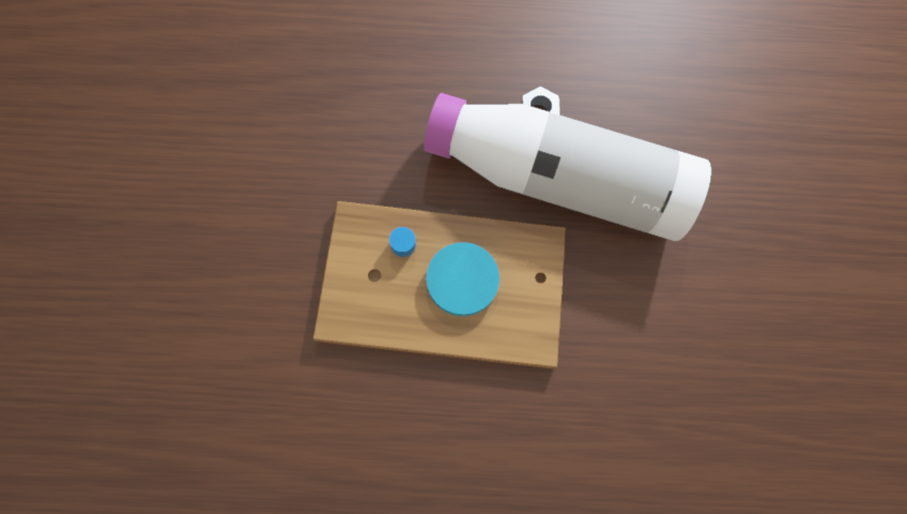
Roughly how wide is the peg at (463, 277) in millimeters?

35

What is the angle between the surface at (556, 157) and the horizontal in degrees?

24

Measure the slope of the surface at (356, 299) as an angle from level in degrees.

0

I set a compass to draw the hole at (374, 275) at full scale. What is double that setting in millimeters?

7

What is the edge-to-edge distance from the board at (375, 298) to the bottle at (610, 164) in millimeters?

10

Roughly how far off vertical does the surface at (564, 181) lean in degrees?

39

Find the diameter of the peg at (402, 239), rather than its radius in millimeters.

13

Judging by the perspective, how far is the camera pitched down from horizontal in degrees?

75

